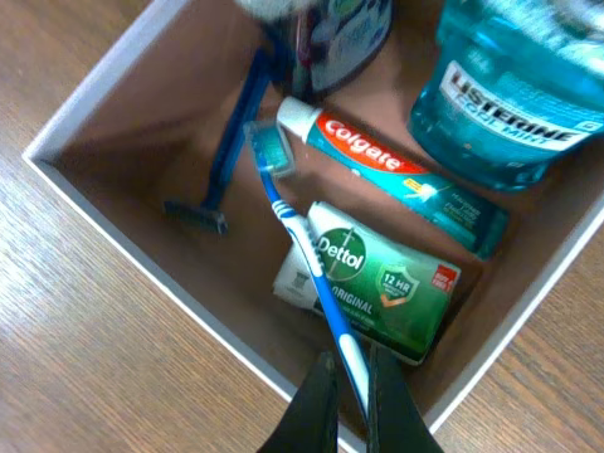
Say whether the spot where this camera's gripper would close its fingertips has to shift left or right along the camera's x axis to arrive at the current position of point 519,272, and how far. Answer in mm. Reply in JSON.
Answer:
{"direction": "right", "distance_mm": 88}

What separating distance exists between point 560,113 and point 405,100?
0.421 ft

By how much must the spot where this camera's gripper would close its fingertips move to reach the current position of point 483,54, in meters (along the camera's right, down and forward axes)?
(0.051, -0.090, 0.032)

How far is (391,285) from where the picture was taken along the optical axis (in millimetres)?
209

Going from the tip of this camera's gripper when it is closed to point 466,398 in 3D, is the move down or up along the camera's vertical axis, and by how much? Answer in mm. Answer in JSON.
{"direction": "down", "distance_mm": 64}

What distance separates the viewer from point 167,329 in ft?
0.843

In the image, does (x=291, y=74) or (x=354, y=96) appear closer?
(x=291, y=74)

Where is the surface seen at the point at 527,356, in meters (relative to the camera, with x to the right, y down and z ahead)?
(0.130, 0.075, 0.224)

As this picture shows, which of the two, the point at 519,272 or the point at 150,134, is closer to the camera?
the point at 519,272

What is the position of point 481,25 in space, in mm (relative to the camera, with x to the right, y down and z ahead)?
(55, -62, 120)

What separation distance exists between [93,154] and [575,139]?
0.700 feet

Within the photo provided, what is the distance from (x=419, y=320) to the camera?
0.205 m

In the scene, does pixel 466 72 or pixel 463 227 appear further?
pixel 463 227

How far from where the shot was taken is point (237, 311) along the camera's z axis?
0.199m

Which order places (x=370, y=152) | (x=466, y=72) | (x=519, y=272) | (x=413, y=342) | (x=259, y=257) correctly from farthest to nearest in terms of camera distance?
(x=259, y=257)
(x=370, y=152)
(x=413, y=342)
(x=519, y=272)
(x=466, y=72)

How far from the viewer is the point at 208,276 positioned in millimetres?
227

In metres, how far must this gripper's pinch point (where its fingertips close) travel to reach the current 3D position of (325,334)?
0.149

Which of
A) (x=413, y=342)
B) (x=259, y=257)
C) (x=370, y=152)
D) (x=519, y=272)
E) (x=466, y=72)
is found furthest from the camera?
(x=259, y=257)

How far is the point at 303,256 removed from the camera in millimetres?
214

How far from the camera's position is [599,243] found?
224mm

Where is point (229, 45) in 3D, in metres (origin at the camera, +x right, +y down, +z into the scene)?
(-0.039, -0.100, 0.229)

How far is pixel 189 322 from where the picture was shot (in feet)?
0.838

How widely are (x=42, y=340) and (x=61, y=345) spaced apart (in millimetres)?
13

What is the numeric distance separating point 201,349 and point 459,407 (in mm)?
156

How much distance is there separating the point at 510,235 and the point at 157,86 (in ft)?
0.681

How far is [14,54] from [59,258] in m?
0.144

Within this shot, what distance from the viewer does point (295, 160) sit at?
256 millimetres
